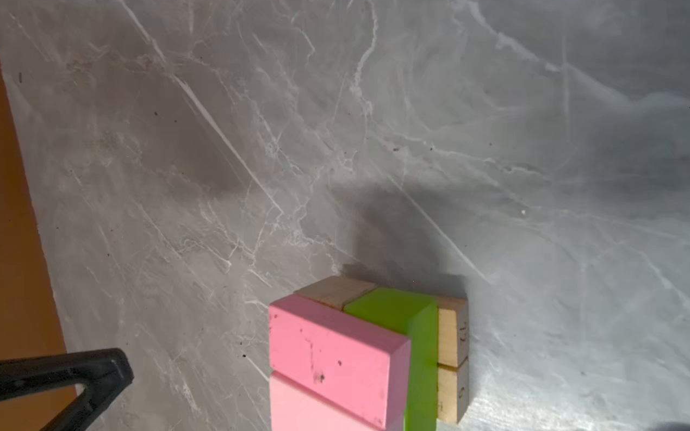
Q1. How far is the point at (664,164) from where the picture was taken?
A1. 11.2cm

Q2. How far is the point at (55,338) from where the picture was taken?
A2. 56.6cm

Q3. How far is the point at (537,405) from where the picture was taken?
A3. 14.4cm

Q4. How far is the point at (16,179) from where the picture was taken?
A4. 54.5cm

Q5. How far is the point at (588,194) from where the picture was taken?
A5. 12.6cm

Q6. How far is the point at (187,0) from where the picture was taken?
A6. 26.1cm

